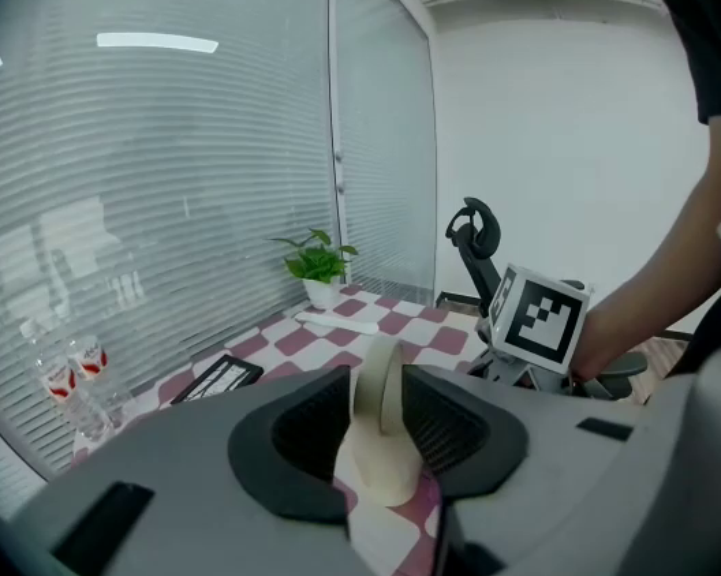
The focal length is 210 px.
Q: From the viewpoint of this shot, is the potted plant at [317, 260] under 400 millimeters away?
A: No.
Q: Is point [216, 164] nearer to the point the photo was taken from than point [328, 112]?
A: Yes.
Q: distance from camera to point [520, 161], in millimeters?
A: It's roughly 964 millimeters from the lens.
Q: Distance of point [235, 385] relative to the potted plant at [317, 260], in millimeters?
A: ~343 millimeters
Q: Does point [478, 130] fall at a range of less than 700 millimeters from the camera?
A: No.
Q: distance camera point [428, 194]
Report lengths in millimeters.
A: It's roughly 1230 millimeters from the lens.
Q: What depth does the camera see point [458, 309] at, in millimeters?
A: 1581 millimeters, roughly.
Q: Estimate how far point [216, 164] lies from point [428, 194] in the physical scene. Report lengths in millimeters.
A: That's roughly 1211 millimeters.
